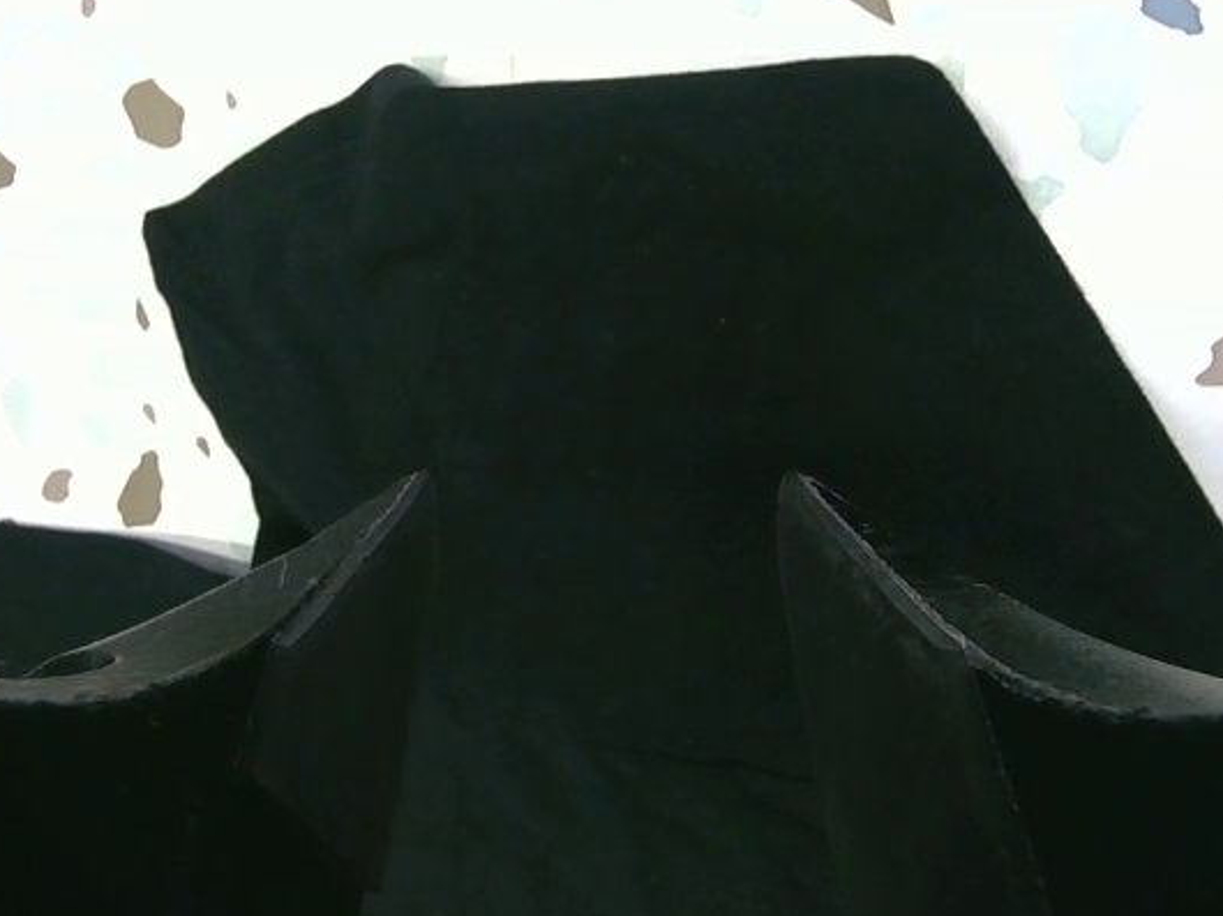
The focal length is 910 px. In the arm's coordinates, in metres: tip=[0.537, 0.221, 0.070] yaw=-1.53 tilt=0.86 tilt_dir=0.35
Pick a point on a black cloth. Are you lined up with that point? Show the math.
Black cloth: at (608, 303)
Where the gripper would land if it went straight down: (681, 458)
Offset right in the image ≈ -0.016 m
Offset up in the image ≈ 0.034 m
Image right, in the arm's axes = (cos(yaw), sin(yaw)) = (cos(-1.53), sin(-1.53)) = (0.041, -0.999)
Image up, in the arm's axes = (-sin(yaw), cos(yaw)) = (0.999, 0.041)
Move = offset right × image right + offset up × image up = -0.016 × (0.041, -0.999) + 0.034 × (0.999, 0.041) = (0.033, 0.017) m
Target = tip + move = (0.537, 0.221) + (0.033, 0.017) = (0.570, 0.238) m
Distance to move = √(0.033² + 0.017²) = 0.037 m
Lined up (within 0.02 m)? 0.037 ≥ 0.02, so no
